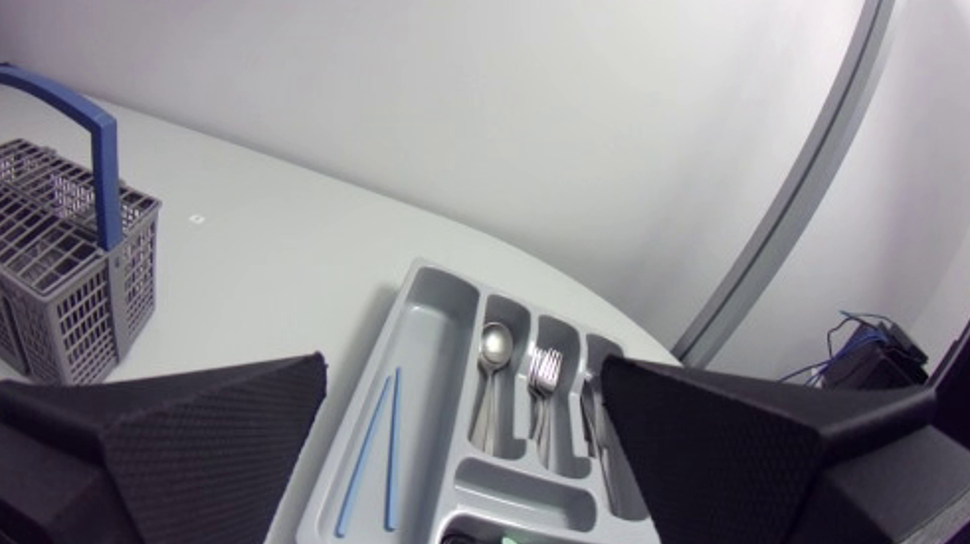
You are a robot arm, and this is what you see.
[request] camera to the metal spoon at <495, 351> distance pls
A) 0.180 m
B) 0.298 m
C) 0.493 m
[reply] C
